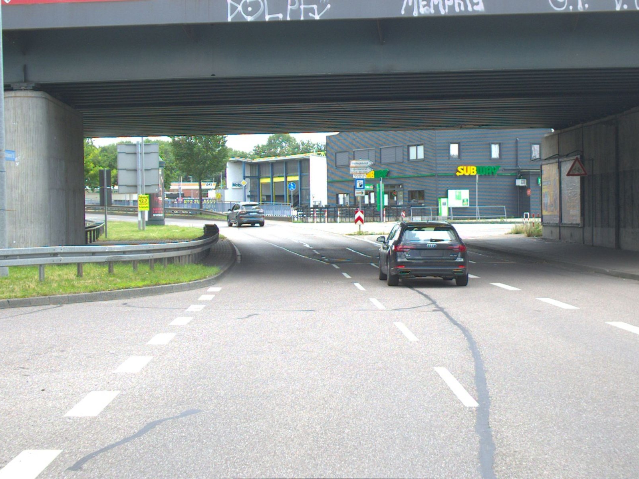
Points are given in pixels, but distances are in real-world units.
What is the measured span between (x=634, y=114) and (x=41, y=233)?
76.4ft

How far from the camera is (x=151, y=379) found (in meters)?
13.2

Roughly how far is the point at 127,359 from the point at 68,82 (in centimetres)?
2362

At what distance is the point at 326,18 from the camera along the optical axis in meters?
34.4

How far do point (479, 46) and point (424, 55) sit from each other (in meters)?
1.45

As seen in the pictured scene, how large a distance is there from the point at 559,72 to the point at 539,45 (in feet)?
3.29

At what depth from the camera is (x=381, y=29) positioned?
36408 millimetres

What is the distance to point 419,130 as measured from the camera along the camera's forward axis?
62.0 meters

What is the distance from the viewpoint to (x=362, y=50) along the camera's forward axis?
3654 cm

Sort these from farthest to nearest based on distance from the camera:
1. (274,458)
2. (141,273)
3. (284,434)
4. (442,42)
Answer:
(442,42) → (141,273) → (284,434) → (274,458)

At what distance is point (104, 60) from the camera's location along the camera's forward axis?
122 feet

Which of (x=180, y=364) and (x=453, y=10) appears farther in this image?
(x=453, y=10)

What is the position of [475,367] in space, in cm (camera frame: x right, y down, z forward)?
(164, 134, 1438)

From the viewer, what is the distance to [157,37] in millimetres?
37135

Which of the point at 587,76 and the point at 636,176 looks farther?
the point at 636,176

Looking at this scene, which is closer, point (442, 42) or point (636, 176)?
point (442, 42)

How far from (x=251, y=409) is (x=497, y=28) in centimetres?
2643

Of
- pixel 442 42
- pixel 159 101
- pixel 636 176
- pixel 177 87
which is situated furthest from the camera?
pixel 636 176

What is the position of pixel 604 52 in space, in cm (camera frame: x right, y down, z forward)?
(746, -485, 3580)

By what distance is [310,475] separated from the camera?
8.30 metres

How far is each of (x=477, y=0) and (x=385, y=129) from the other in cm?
2626

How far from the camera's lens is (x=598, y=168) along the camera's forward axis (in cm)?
5139

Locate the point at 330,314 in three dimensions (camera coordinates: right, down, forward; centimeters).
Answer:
(19, 121, 2232)
